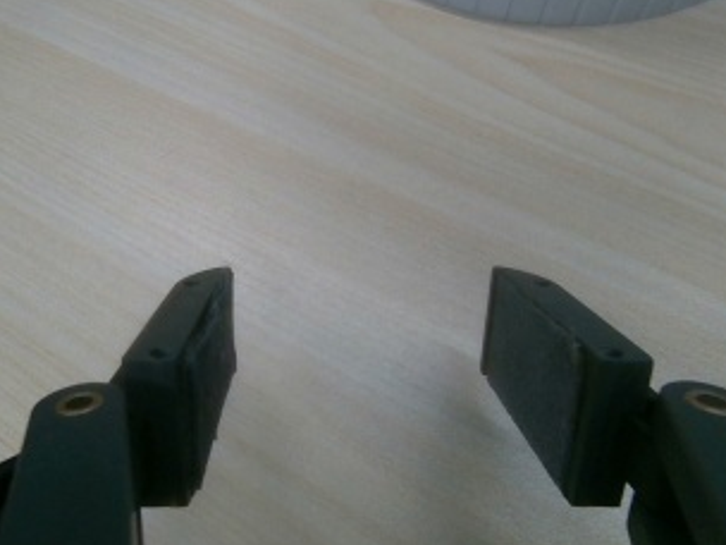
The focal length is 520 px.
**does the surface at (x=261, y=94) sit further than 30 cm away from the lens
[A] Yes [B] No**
[B]

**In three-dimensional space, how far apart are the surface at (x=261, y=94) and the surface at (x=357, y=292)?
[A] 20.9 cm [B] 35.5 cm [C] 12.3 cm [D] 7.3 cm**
[D]

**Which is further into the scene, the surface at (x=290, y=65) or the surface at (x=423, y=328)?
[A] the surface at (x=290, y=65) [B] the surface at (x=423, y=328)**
[A]

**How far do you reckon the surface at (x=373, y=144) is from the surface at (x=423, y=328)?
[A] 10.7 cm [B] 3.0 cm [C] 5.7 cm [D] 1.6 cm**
[C]

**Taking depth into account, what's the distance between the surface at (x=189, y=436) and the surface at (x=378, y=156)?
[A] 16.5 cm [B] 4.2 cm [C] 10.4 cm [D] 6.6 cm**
[C]

